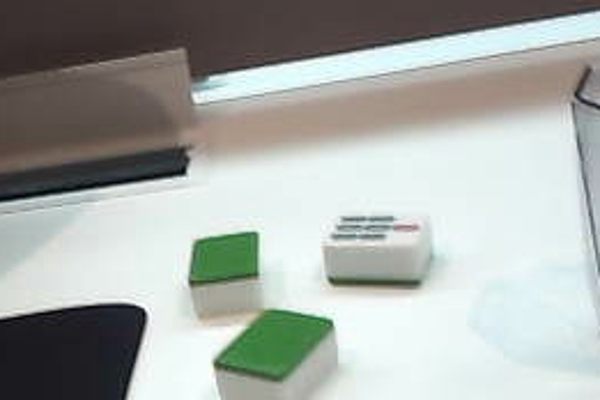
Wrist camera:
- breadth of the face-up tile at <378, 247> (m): 0.033
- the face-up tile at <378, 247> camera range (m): 0.470
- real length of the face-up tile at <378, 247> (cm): 4.8
